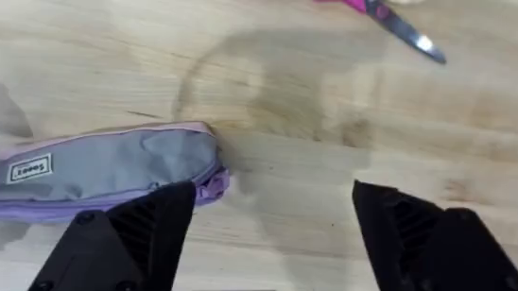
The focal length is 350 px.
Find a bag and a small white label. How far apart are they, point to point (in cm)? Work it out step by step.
Bag: at (56, 178), depth ≈ 28.6 cm
Small white label: at (33, 168), depth ≈ 29.6 cm
Gap across the image ≈ 2.7 cm
Depth gap = 29.6 - 28.6 = 1.0 cm
Total distance = √(gap across the image² + depth gap²) = √(2.7² + 1.0²) = 2.9 cm
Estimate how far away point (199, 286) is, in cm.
40.6
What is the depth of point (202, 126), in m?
0.36
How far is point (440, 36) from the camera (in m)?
0.37
